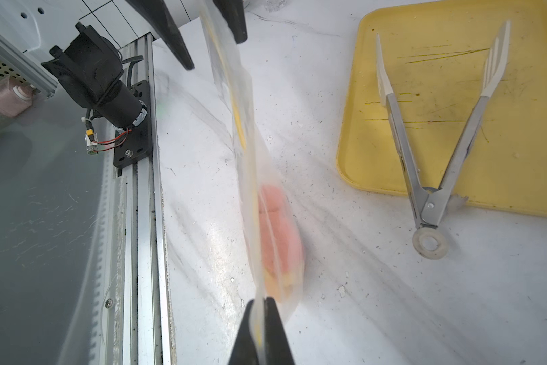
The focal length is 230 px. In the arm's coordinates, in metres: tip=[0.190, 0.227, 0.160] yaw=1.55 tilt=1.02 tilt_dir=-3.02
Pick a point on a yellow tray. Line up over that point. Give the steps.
Yellow tray: at (524, 47)
Spot straight below the gripper: (261, 311)
Error right in the image ≈ 0.298 m
Error up in the image ≈ 0.268 m
Image right, in the arm's axes = (cos(yaw), sin(yaw)) = (cos(1.55), sin(1.55)) = (0.021, 1.000)
Image up, in the arm's axes = (-sin(yaw), cos(yaw)) = (-1.000, 0.021)
Move = error right · image right + error up · image up = 0.298 · (0.021, 1.000) + 0.268 · (-1.000, 0.021) = (-0.262, 0.304) m
Target = tip + move = (0.190, 0.227) + (-0.262, 0.304) = (-0.072, 0.531) m
Distance to move = √((-0.262)² + 0.304²) = 0.401 m
Already lined up (within 0.02 m)? 0.401 ≥ 0.02, so no
